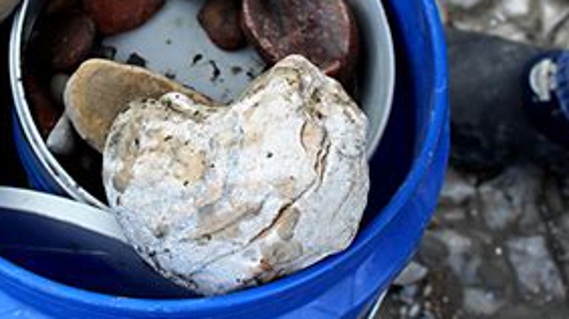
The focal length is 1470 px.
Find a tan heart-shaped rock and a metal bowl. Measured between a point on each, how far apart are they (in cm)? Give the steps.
Tan heart-shaped rock: at (241, 178), depth: about 71.5 cm
Metal bowl: at (178, 13), depth: about 90.8 cm
Gap across the image: about 8.3 cm
Depth gap = 90.8 - 71.5 = 19.3 cm
Total distance = sqrt(gap across the image^2 + depth gap^2) = sqrt(8.3^2 + 19.3^2) = 21.0 cm
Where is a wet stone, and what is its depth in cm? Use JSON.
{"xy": [301, 23], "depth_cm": 86.5}
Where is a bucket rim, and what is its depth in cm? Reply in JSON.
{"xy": [220, 299], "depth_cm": 70.1}
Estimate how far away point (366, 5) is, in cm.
85.5
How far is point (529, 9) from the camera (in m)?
1.073
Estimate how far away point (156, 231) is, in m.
0.726
